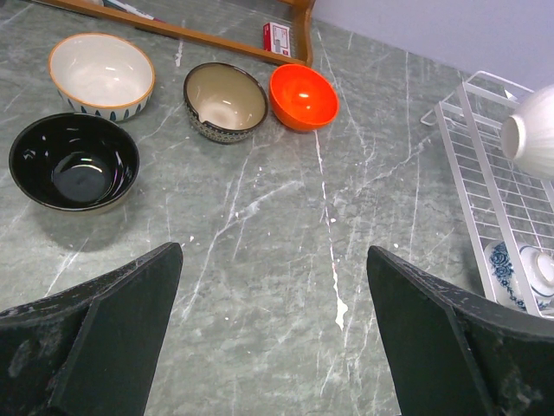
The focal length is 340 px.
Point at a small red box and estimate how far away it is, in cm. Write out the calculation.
Pixel: (275, 34)
Endpoints: (264, 39), (289, 39)
Apparent span = 289 - 264 = 25 px
Physical span ≈ 4.5 cm
Depth = focal length · physical span / apparent span = 340 · 4.5 / 25 = 61.2 cm
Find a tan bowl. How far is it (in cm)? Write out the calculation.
Pixel: (226, 101)
Endpoints: (190, 73), (254, 128)
Apparent span = √((254 - 190)² + (128 - 73)²) = 84 px
Physical span ≈ 10.8 cm
Depth = focal length · physical span / apparent span = 340 · 10.8 / 84 = 43.7 cm
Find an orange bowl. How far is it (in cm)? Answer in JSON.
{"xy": [303, 97], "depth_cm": 54.0}
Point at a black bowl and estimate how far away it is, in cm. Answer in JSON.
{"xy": [74, 162], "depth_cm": 36.7}
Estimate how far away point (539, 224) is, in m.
0.692
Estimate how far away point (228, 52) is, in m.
0.549
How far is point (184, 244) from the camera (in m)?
0.398
